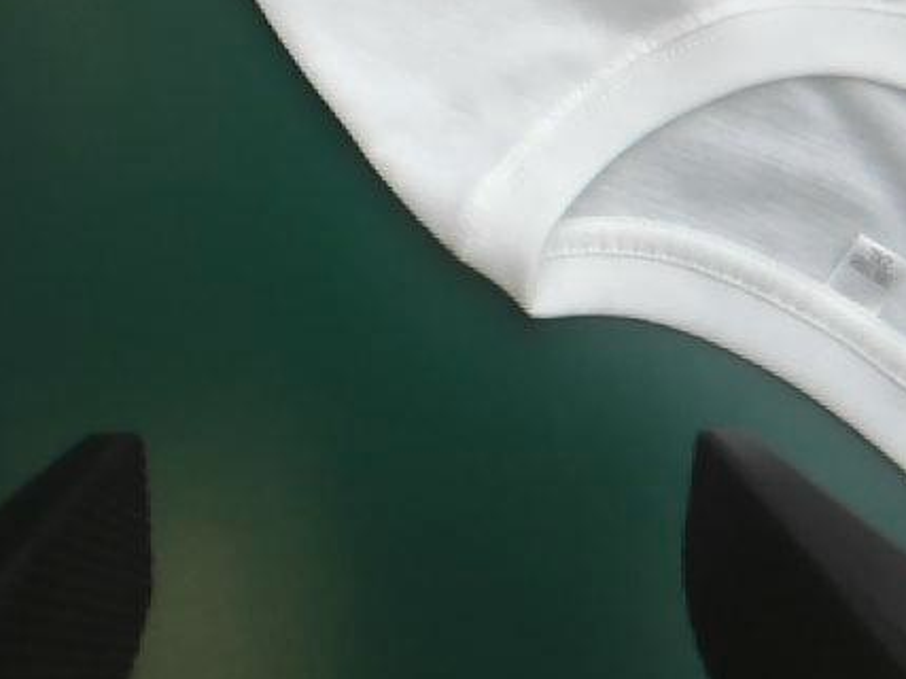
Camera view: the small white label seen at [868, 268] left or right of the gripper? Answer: Right.
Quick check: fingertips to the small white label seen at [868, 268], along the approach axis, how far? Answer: 14 centimetres.
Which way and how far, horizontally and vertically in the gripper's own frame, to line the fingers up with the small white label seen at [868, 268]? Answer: 11 centimetres to the right, then 3 centimetres down.
